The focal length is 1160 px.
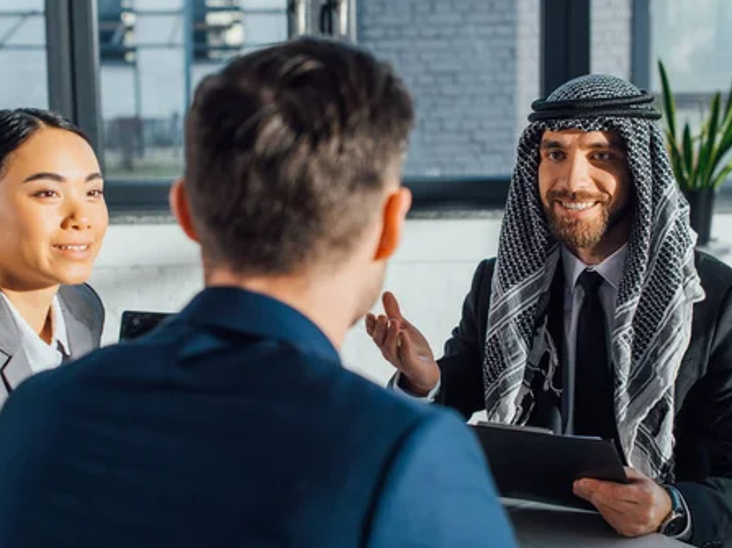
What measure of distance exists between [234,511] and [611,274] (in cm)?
154

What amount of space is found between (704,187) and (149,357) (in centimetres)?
347

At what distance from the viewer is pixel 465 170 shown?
16.6 feet

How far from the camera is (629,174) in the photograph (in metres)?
2.15

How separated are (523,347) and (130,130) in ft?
8.97

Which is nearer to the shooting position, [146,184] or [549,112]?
[549,112]

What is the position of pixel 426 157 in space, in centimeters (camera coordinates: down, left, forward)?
(-55, -29, 546)

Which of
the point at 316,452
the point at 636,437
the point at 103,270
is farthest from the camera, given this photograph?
the point at 103,270

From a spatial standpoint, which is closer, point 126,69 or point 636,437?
point 636,437

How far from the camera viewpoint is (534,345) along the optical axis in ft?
7.26

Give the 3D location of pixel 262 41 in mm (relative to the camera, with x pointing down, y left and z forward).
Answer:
(-913, 405, 4559)

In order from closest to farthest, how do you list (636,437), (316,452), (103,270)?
(316,452), (636,437), (103,270)

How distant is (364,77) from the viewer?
2.71 feet

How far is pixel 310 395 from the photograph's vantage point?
2.45ft

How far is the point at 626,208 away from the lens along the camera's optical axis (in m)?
2.17

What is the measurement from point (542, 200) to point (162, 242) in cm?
222

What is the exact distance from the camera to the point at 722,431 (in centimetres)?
198

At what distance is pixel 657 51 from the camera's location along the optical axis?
15.8ft

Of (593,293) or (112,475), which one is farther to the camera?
(593,293)

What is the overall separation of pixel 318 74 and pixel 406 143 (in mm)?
90

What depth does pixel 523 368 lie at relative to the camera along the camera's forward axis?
7.09 feet

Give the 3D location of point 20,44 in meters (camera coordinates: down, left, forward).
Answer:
(-0.86, 1.29, 4.34)

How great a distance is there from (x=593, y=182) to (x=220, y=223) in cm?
142
